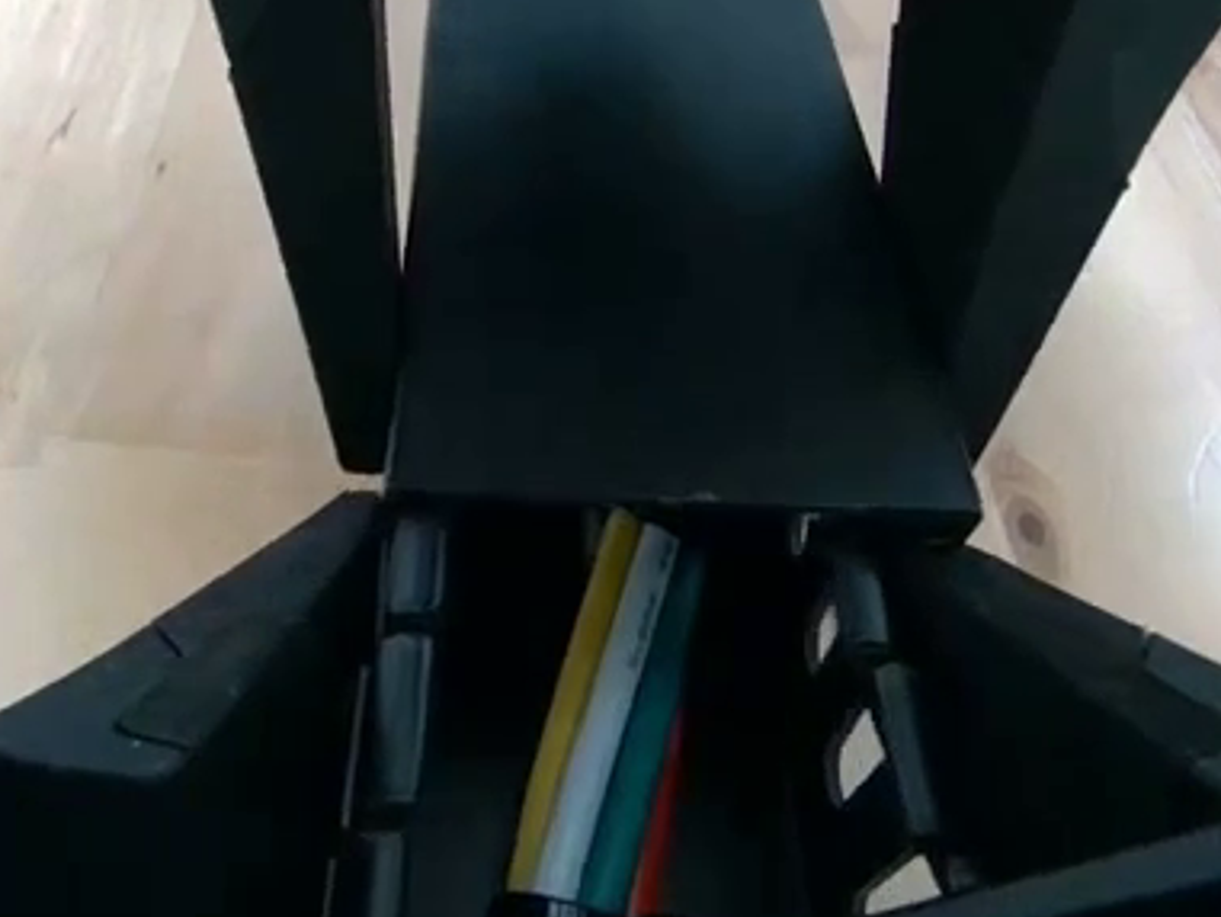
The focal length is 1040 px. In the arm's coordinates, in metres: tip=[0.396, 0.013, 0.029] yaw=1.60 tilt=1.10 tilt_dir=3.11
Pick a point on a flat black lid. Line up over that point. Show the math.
Flat black lid: pixel (623, 168)
Where the gripper would land: (632, 553)
Gap right in the picture ≈ -0.003 m
Gap up in the picture ≈ 0.031 m
Picture right, in the arm's axes = (cos(yaw), sin(yaw)) = (cos(1.60), sin(1.60)) = (-0.029, 1.000)
Picture up, in the arm's axes = (-sin(yaw), cos(yaw)) = (-1.000, -0.029)
Move = gap right * picture right + gap up * picture up = -0.003 * (-0.029, 1.000) + 0.031 * (-1.000, -0.029) = (-0.031, -0.004) m
Goal = tip + move = (0.396, 0.013) + (-0.031, -0.004) = (0.365, 0.009) m
Distance to move = sqrt((-0.031)^2 + (-0.004)^2) = 0.031 m
Lined up before moving (within 0.02 m)? 0.031 >= 0.02, so no
